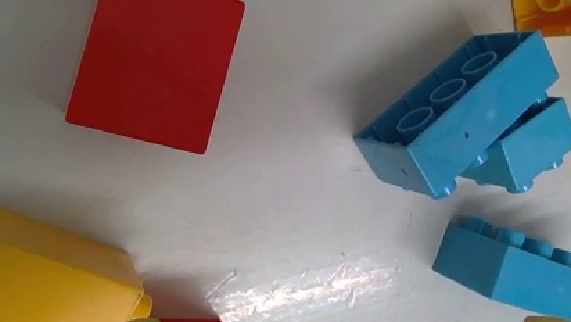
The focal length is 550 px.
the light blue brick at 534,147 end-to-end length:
1.4 inches
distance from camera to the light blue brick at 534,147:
7.1 inches
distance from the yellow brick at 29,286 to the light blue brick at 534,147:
5.9 inches
